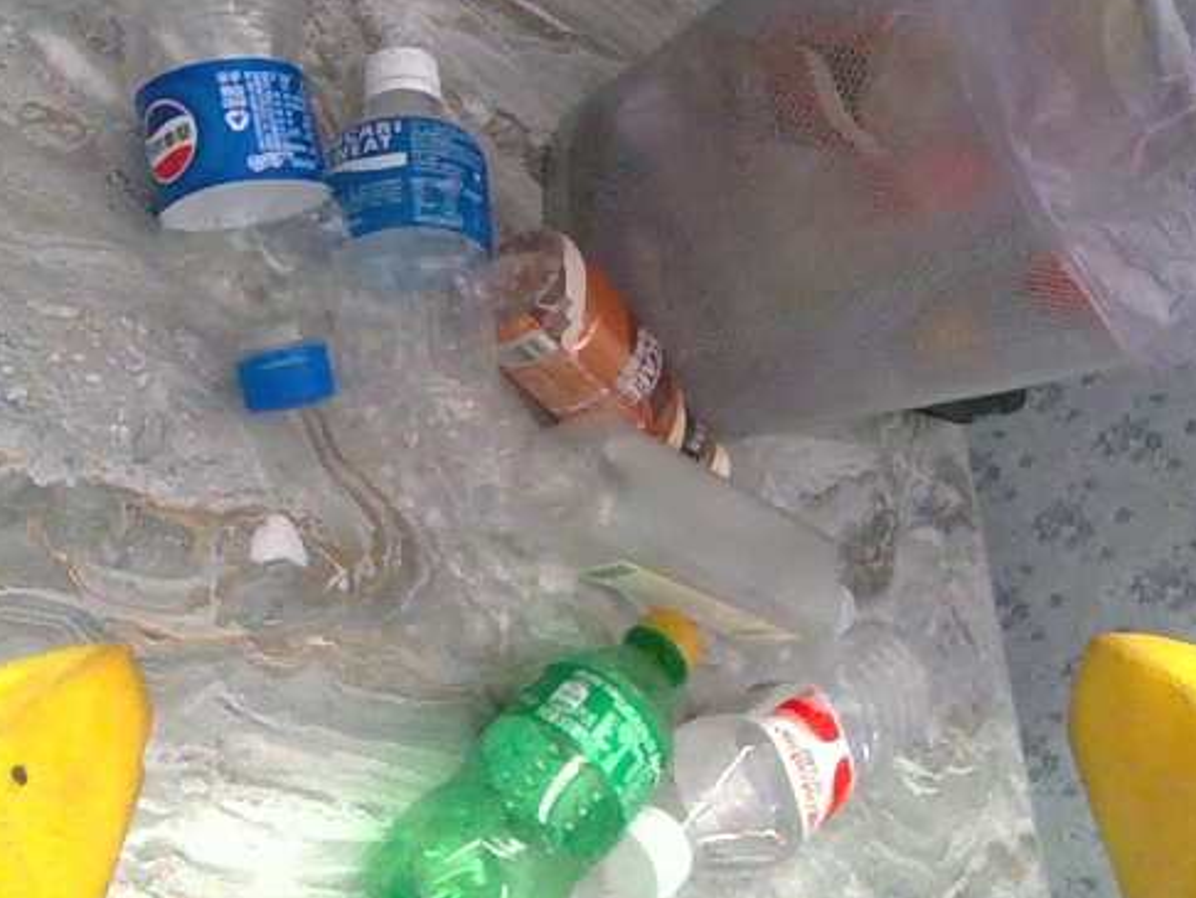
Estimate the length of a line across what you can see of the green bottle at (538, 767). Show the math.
Actual size ≈ 5.8 cm
Opposite edges: (491, 723), (616, 842)
Apparent size = √((616 - 491)² + (842 - 723)²) = 173 px
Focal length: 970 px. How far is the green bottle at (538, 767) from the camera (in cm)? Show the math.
Depth = focal length · actual size / apparent size = 970 · 5.8 / 173 = 32.5 cm
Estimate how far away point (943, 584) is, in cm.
67.5
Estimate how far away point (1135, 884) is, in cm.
8.3
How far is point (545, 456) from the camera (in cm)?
41.4
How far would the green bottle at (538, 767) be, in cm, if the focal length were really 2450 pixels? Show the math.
Depth = focal length · actual size / apparent size = 2450 · 5.8 / 173 = 82.1 cm
